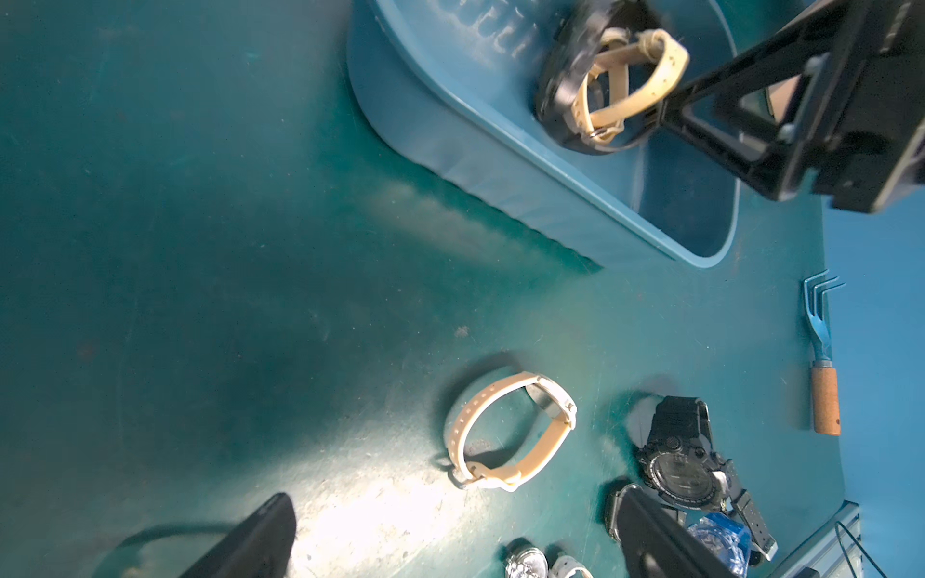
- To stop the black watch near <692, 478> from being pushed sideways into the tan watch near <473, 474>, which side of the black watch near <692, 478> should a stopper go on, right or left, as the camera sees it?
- Left.
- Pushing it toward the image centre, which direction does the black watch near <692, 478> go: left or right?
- Left.
